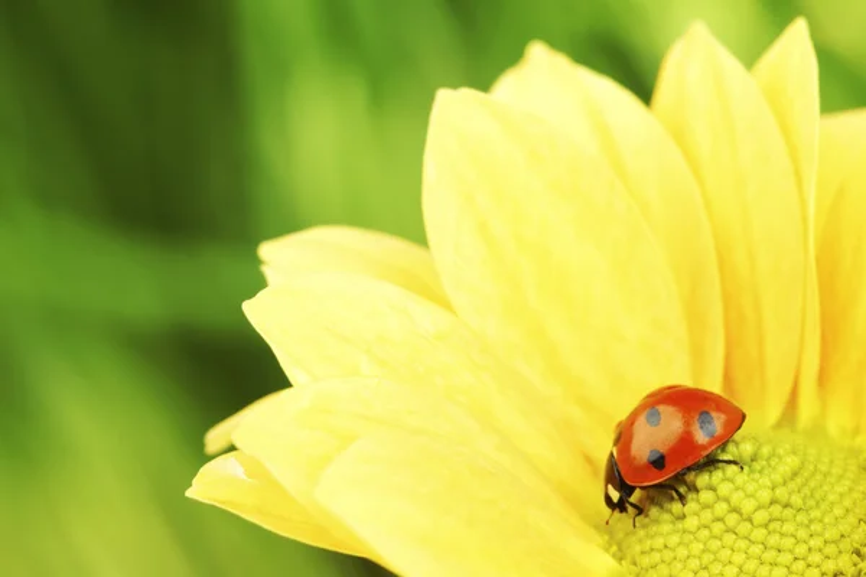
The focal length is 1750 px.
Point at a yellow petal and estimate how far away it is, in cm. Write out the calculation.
Pixel: (801, 140)
Edge pixels: (790, 28), (813, 423)
Size in the image = sqrt((813 - 790)^2 + (423 - 28)^2) = 396 px
Physical size: about 1.8 cm
Distance from the camera = focal length * physical size / size in the image = 1750 * 1.8 / 396 = 8.0 cm
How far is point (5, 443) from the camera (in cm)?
10.3
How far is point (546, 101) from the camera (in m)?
0.083
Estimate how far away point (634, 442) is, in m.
0.075
